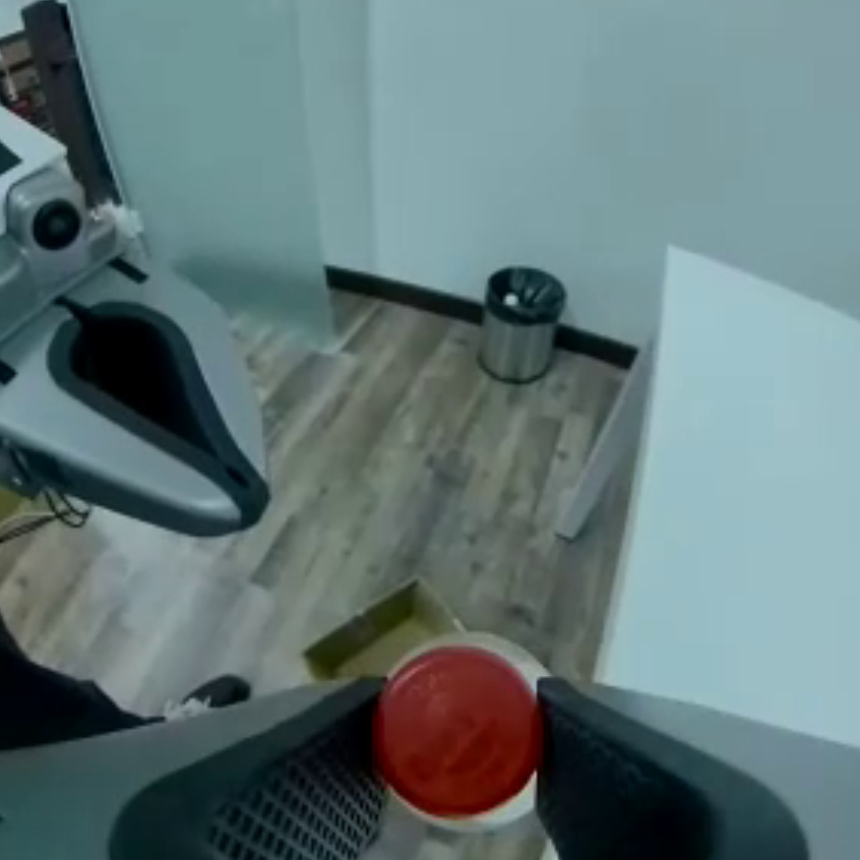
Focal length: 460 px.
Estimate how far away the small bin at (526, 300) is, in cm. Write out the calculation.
Real span ≈ 36.2 cm
Opposite edges: (505, 378), (532, 268)
Span in pixels = √((532 − 505)² + (378 − 268)²) = 113 px
Depth = focal length × real span ÷ span in pixels = 460 × 36.2 ÷ 113 = 147.4 cm
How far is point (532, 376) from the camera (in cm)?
149.4
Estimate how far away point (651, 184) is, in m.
1.10
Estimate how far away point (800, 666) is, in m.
0.28
